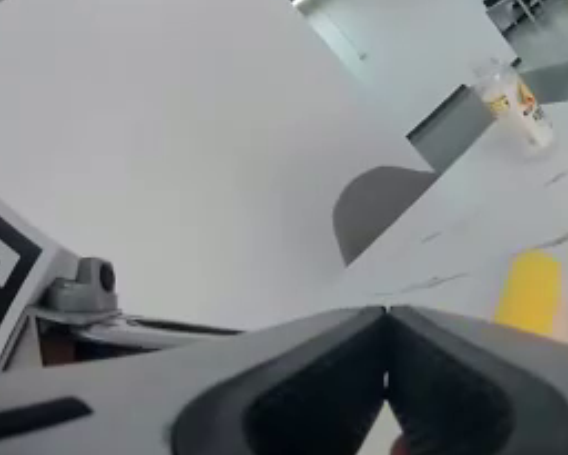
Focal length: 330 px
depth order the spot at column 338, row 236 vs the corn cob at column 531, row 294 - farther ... the spot at column 338, row 236
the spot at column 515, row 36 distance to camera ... 11 feet
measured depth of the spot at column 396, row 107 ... 12 feet
